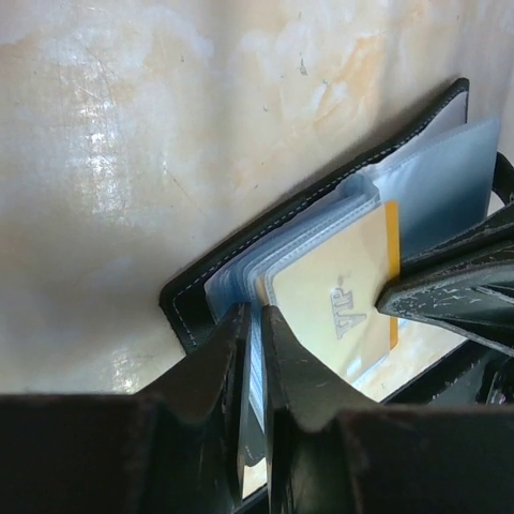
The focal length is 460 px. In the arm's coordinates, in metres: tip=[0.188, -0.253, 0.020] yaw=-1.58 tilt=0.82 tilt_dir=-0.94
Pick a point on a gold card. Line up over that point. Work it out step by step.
Gold card: pixel (324, 288)
Spot straight below the gripper: (232, 305)
Error right in the picture ≈ 0.028 m
Error up in the picture ≈ 0.004 m
Picture right, in the arm's axes = (cos(yaw), sin(yaw)) = (cos(-1.58), sin(-1.58)) = (-0.009, -1.000)
Picture up, in the arm's axes = (-sin(yaw), cos(yaw)) = (1.000, -0.009)
Move = error right × picture right + error up × picture up = 0.028 × (-0.009, -1.000) + 0.004 × (1.000, -0.009) = (0.004, -0.028) m
New position = tip + move = (0.188, -0.253) + (0.004, -0.028) = (0.192, -0.281) m
Distance to move = √(0.004² + (-0.028)²) = 0.028 m
Lined up to begin with (within 0.02 m)? 0.028 ≥ 0.02, so no
